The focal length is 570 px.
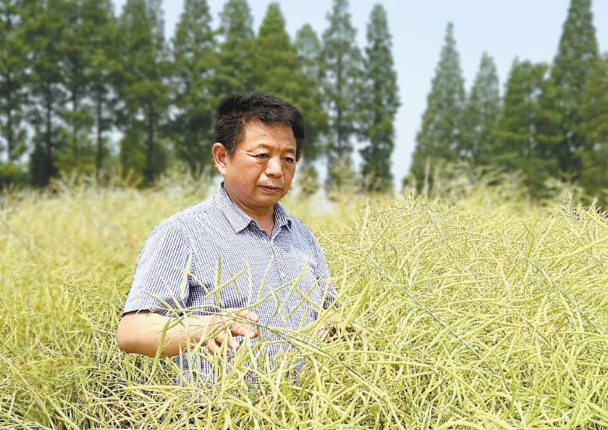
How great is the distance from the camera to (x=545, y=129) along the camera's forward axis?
18.0 metres

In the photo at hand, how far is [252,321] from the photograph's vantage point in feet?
2.77

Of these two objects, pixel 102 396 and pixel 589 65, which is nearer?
pixel 102 396

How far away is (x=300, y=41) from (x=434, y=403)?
19.1 m

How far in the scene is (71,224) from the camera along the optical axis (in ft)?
16.1

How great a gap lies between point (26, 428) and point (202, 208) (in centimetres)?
67

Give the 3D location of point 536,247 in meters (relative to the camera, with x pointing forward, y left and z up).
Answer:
(1.14, -0.47, -0.07)

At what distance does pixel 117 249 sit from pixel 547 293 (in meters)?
3.49

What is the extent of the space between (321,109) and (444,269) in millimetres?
16611

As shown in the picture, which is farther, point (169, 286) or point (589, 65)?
point (589, 65)

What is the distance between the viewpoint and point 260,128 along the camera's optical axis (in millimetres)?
1521

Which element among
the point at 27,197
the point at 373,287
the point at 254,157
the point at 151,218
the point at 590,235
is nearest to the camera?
the point at 373,287

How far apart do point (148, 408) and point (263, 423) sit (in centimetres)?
32

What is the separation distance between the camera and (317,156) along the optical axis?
17.6 metres

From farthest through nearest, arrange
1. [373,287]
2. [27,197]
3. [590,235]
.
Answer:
[27,197] > [590,235] > [373,287]

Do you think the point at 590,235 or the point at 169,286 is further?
the point at 169,286

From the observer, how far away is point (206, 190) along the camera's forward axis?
7180mm

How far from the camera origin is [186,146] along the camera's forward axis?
15.9 meters

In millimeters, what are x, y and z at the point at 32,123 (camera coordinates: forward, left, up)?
(14578, 6935, 2351)

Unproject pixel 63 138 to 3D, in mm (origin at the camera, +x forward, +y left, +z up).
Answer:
(14594, 6153, 1967)

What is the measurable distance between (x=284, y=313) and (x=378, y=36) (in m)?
18.7

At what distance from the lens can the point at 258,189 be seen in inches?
60.6

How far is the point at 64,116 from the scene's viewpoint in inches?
576
